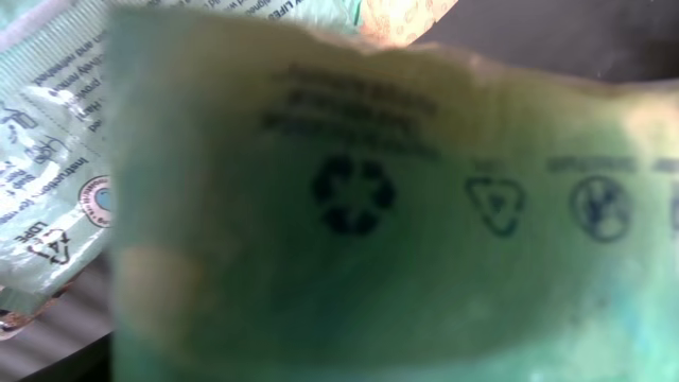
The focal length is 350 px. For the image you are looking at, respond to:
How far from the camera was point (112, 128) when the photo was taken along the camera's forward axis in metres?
0.074

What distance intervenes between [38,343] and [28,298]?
2.88 inches

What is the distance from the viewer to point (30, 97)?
68 millimetres

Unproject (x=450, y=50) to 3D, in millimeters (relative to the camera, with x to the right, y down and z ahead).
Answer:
(42, -54, 132)

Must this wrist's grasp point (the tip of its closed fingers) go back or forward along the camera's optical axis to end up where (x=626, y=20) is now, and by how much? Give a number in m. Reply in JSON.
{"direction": "forward", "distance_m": 0.043}

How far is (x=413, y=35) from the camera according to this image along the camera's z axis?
123mm

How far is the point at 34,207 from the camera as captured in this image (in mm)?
76

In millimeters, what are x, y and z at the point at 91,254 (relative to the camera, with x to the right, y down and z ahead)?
(-62, 16, 85)

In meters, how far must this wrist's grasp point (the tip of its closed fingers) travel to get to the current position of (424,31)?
0.102

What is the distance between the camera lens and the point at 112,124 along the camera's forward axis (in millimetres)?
73

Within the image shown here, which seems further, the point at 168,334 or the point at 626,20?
the point at 626,20

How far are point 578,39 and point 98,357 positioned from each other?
184 millimetres

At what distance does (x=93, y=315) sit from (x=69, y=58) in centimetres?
11.2

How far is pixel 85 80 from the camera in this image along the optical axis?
0.230 ft

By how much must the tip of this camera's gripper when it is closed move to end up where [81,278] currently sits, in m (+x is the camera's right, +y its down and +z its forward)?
(-0.099, 0.000, 0.037)

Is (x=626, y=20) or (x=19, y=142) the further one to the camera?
(x=626, y=20)

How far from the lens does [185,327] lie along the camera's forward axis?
2.45 inches

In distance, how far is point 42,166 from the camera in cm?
7.3

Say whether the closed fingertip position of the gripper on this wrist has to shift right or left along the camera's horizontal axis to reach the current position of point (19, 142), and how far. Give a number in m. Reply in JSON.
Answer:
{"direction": "left", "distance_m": 0.065}

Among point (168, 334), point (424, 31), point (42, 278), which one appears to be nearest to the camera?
point (168, 334)

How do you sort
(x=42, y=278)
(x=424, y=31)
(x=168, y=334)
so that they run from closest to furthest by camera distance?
(x=168, y=334) → (x=42, y=278) → (x=424, y=31)

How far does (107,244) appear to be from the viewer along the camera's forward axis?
0.085m

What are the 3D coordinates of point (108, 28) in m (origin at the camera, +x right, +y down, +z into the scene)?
(-0.047, -0.033, 0.069)

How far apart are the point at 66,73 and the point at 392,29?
0.091 meters
